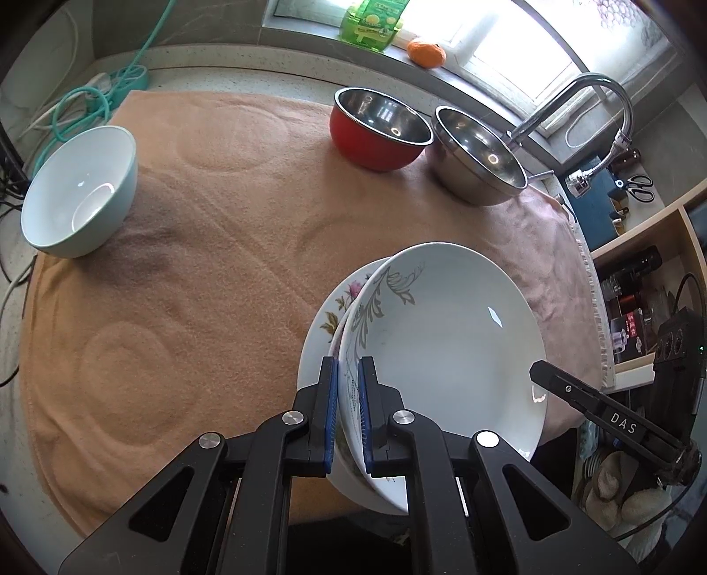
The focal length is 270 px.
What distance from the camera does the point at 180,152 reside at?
0.648ft

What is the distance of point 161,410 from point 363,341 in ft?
0.467

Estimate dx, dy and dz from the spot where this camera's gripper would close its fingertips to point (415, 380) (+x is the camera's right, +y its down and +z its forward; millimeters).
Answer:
(41, 18, 27)

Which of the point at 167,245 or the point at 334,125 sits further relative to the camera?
the point at 334,125

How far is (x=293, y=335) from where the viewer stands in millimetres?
187

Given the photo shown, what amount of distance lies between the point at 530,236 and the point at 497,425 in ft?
1.084

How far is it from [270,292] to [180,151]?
0.171m

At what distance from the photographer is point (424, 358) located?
164 mm

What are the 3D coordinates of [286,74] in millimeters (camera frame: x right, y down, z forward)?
(-108, -387, 353)

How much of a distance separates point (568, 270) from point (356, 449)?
1.686 feet

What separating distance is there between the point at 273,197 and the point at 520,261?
1.058ft

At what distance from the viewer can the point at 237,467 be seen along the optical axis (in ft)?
0.203

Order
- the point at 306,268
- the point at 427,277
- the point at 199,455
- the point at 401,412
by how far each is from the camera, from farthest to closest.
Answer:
the point at 306,268 > the point at 427,277 > the point at 401,412 > the point at 199,455

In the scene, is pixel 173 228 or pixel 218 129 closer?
pixel 173 228

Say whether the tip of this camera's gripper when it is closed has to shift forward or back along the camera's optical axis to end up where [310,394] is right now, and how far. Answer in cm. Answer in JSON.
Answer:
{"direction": "back", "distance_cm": 3.8}

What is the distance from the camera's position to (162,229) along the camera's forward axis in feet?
0.569

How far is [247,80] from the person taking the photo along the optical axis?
1.039 ft

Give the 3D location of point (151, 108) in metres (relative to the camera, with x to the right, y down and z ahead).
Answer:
(-0.232, -0.219, 0.199)

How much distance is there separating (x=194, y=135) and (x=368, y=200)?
194 millimetres

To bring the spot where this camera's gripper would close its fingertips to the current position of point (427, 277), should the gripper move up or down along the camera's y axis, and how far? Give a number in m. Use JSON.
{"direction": "up", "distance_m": 0.045}

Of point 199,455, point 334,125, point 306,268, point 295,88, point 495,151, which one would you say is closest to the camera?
point 199,455

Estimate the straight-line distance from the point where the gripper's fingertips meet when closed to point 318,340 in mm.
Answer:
41

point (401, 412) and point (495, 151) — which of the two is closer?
point (401, 412)

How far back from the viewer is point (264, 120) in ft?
0.813

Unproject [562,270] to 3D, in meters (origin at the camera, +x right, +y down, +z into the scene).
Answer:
(0.384, -0.042, 0.376)

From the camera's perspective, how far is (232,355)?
168mm

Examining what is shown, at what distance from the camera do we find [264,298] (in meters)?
0.187
